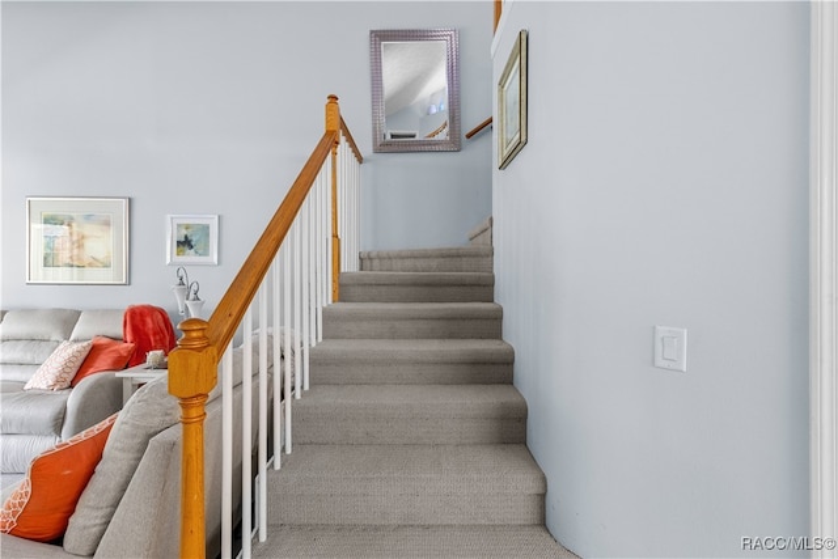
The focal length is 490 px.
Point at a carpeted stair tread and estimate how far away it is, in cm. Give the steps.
Location: (407, 486)
Edges: (269, 486), (544, 486)
Apparent span = 544 - 269 = 275 px
True span ~ 90.8 cm
Depth = focal length * true span / apparent span = 490 * 90.8 / 275 = 161.8 cm
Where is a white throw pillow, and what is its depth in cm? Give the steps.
Location: (59, 367)
Edges: (24, 389), (91, 342)
Apparent span = sqrt((91 - 24)**2 + (389 - 342)**2) = 82 px
True span ~ 47.2 cm
Depth = focal length * true span / apparent span = 490 * 47.2 / 82 = 282.0 cm
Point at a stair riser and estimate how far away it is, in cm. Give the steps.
Location: (407, 508)
Edges: (269, 511), (541, 508)
Apparent span = sqrt((541 - 269)**2 + (511 - 508)**2) = 272 px
True span ~ 89.8 cm
Depth = focal length * true span / apparent span = 490 * 89.8 / 272 = 161.8 cm
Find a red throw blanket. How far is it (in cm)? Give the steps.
Location: (147, 331)
Edges: (140, 305), (144, 361)
Apparent span = sqrt((144 - 140)**2 + (361 - 305)**2) = 56 px
True span ~ 35.9 cm
Depth = focal length * true span / apparent span = 490 * 35.9 / 56 = 314.1 cm
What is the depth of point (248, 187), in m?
3.452
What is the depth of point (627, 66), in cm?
133.0
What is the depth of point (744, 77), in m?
1.112
